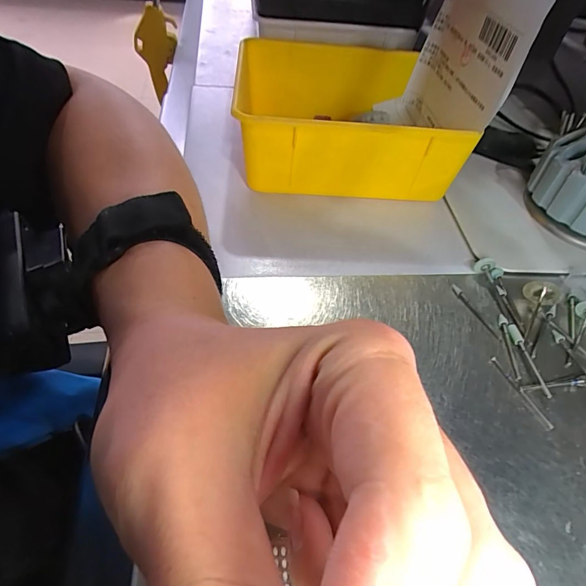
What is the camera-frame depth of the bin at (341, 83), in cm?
33.0
